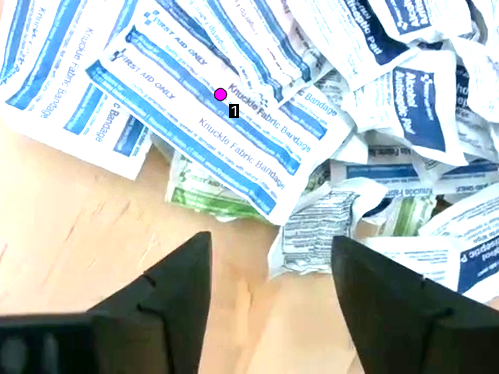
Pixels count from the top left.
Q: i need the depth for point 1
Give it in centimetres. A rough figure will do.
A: 12 cm.
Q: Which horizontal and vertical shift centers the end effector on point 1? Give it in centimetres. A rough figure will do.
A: 2 cm left, then 5 cm up.
